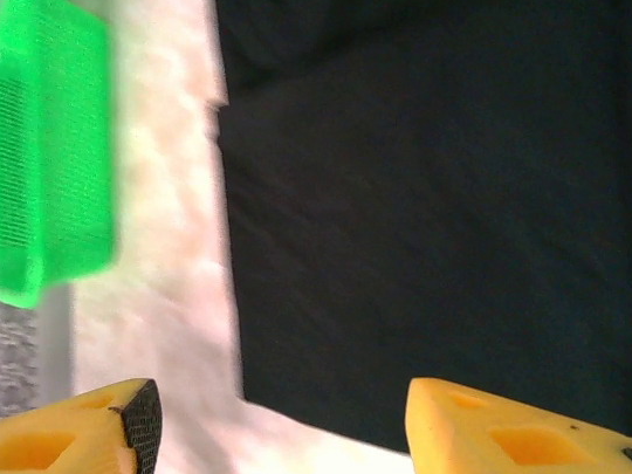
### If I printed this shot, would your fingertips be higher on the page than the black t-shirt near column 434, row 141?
no

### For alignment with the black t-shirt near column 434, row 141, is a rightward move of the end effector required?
yes

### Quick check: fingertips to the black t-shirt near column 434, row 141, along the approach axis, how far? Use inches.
6.3

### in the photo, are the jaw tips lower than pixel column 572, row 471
no

